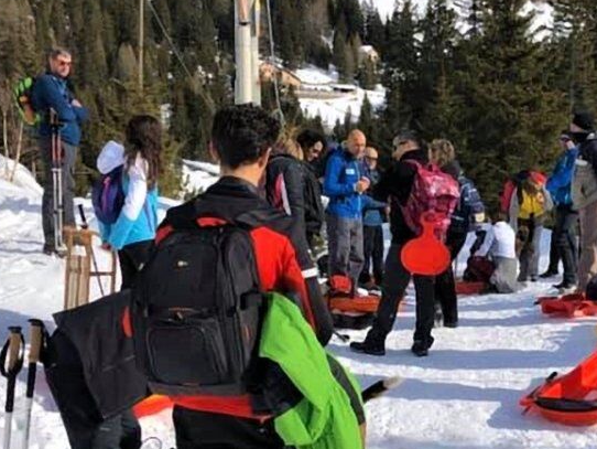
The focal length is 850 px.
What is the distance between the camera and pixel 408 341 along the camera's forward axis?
815 cm

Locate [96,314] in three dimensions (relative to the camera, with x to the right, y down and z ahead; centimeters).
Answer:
(-83, 38, 372)

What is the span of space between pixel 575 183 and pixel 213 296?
7199 mm

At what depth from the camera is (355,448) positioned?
2877 millimetres

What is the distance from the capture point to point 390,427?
5905mm

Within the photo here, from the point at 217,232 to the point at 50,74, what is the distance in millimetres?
7649

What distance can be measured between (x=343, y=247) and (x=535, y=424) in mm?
4307

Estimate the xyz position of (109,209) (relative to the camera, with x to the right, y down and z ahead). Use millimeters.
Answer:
(-1222, -93, 5906)

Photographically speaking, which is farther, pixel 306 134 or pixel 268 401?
pixel 306 134

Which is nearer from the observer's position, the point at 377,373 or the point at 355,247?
the point at 377,373

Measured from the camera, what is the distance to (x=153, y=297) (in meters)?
2.81

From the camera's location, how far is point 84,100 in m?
50.7

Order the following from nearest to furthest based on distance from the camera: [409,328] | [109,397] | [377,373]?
[109,397] < [377,373] < [409,328]

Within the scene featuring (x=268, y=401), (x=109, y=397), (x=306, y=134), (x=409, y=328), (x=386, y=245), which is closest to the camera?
(x=268, y=401)

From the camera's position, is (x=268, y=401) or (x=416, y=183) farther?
(x=416, y=183)

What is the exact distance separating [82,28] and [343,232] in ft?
242

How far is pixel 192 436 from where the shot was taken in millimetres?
2953

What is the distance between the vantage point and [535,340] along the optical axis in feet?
26.1

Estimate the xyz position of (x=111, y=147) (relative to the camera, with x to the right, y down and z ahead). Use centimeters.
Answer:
(-120, -50, 587)

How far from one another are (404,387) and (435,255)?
119 centimetres

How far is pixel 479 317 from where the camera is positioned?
9.17 m

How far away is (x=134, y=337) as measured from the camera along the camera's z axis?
2.95 meters

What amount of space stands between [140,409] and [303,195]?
2.62 meters
